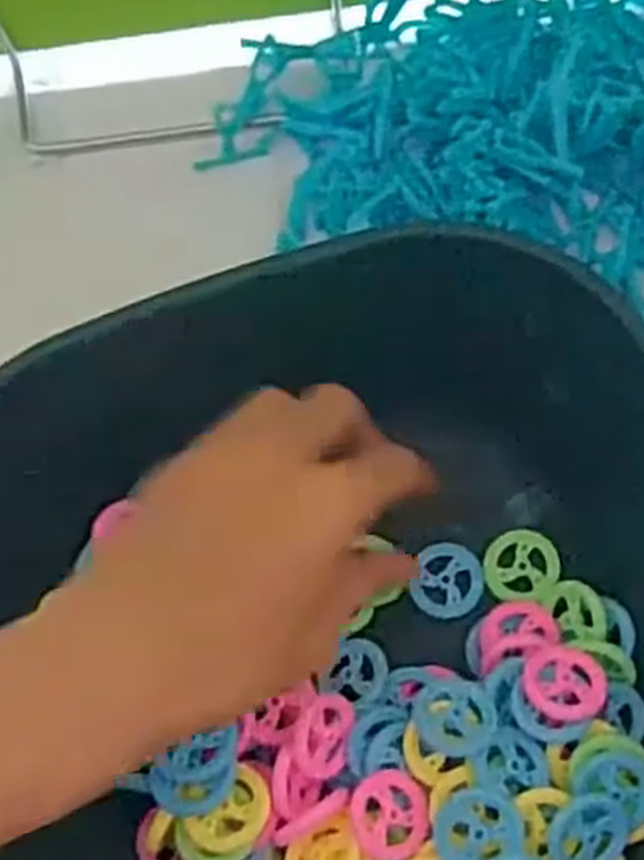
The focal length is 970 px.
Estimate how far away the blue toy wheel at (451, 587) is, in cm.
38.1
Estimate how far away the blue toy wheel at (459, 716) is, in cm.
34.1
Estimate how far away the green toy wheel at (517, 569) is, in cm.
38.2
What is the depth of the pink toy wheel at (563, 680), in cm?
34.7
